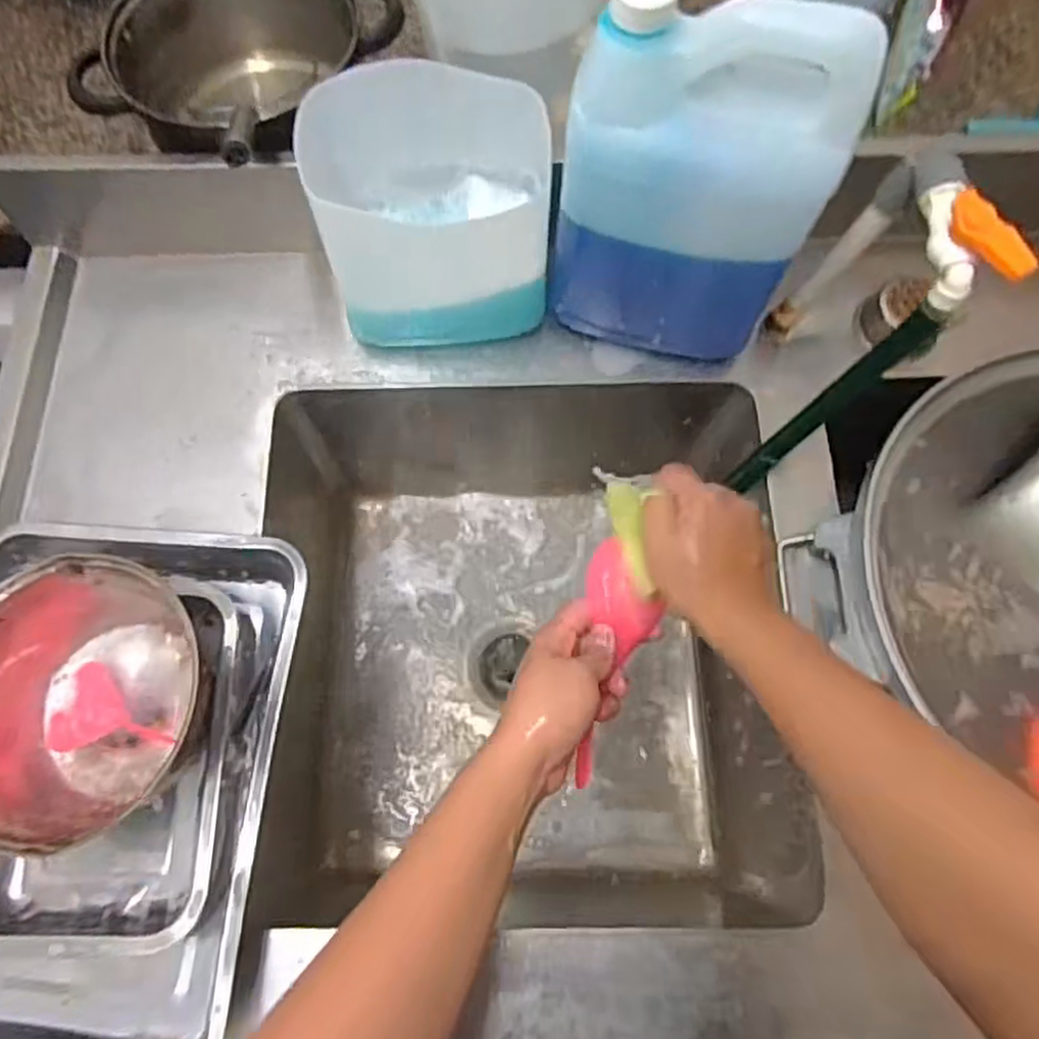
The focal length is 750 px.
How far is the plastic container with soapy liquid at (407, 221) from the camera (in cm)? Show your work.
Opposite edges: (423, 59), (423, 348)
Real size ≈ 25.3 cm
Size in the image = 348 - 59 = 289 px
Distance = focal length * real size / size in the image = 750 * 25.3 / 289 = 65.7 cm
